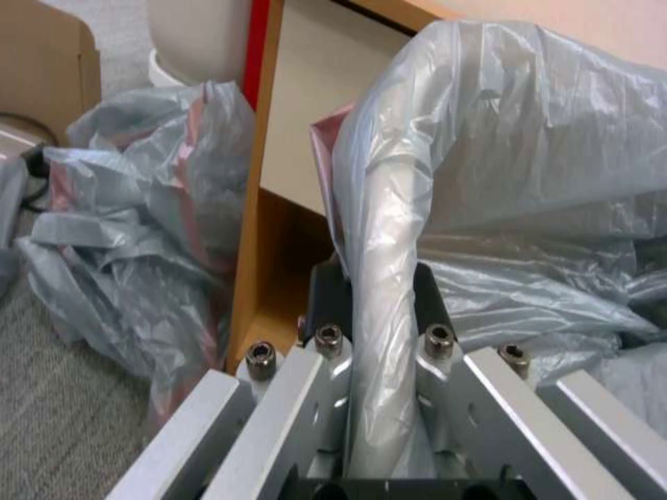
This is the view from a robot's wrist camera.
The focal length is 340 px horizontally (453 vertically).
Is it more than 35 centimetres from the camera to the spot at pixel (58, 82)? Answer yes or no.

yes

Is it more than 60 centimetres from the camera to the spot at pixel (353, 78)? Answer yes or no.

no

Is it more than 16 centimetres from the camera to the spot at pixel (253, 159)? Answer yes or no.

yes

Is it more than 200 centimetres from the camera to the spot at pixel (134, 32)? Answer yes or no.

no

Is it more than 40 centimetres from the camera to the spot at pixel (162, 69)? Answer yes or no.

yes

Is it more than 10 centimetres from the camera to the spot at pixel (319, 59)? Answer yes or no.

yes

